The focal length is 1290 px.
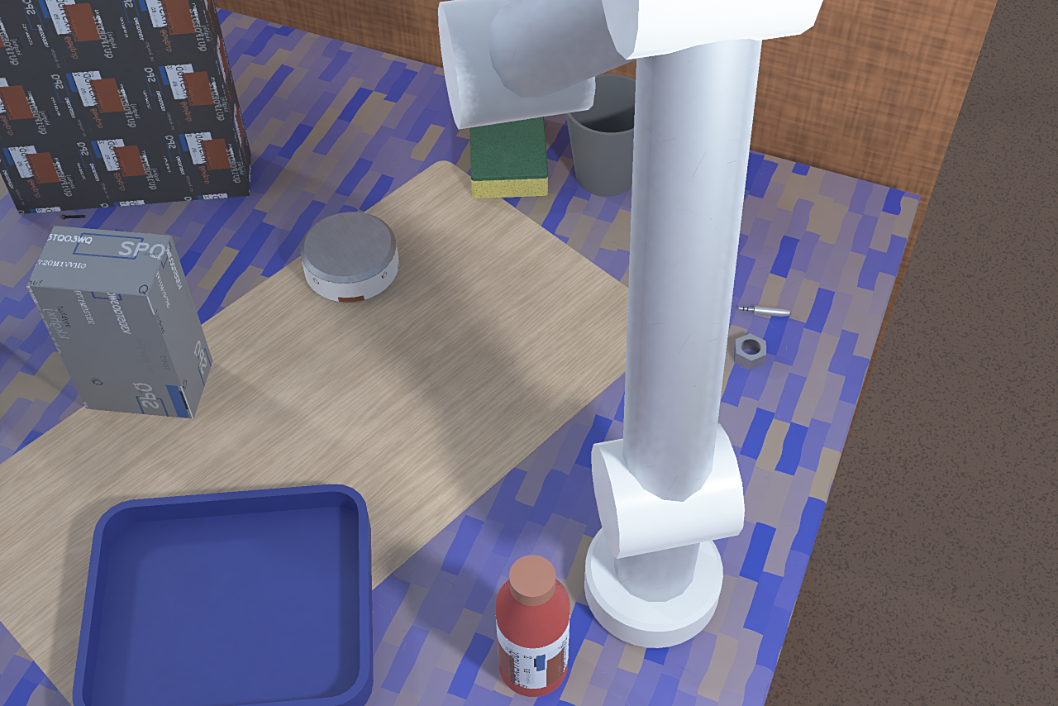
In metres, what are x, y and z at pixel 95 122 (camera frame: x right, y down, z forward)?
(-0.382, -0.203, 1.139)

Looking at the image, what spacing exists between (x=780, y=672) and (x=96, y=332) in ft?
3.768

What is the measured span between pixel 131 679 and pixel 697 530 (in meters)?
0.423

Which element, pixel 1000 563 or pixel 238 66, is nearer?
pixel 238 66

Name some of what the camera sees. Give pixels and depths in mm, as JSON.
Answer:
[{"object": "nut", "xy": [752, 345], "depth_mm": 1109}, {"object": "plug", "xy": [766, 311], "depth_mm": 1131}]

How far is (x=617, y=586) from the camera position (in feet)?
3.077

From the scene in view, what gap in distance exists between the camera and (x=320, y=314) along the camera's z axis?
1140 millimetres

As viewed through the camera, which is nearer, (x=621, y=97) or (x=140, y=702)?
(x=140, y=702)

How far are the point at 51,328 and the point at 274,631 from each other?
29.0 cm

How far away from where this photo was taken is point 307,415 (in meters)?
1.074

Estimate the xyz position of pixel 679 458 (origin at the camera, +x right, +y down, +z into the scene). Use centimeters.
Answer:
(9.3, 6.5, 79.4)

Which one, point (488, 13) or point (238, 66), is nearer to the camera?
point (488, 13)

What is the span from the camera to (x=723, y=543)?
39.31 inches

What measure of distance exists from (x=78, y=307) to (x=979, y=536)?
1420mm

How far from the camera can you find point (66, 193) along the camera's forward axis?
1.202 m

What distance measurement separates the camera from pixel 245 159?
1.219 m

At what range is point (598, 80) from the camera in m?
1.197

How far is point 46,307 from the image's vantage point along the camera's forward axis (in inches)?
38.24
